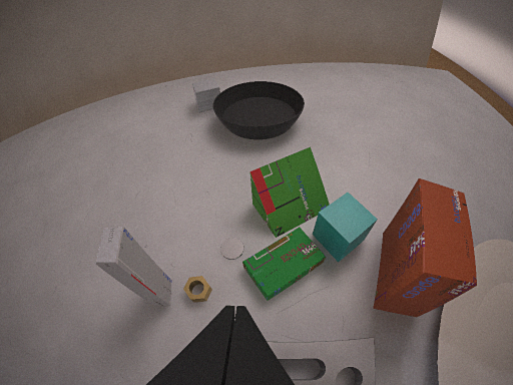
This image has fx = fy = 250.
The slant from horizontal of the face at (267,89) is 67°.
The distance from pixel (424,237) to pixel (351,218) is 2.7 in.
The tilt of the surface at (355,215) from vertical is 90°.
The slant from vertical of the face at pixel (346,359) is 90°.
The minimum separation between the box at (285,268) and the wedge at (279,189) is 0.3 in.
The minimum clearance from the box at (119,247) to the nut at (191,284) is 0.5 in.
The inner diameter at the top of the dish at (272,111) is 4.7 in.
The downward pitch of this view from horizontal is 51°.
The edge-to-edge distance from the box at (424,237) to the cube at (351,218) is 0.7 in.
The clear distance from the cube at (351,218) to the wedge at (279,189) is 0.4 in.
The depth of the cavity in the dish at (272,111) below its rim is 0.9 in.
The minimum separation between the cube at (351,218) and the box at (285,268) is 0.4 in.
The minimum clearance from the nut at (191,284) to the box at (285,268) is 1.3 in.
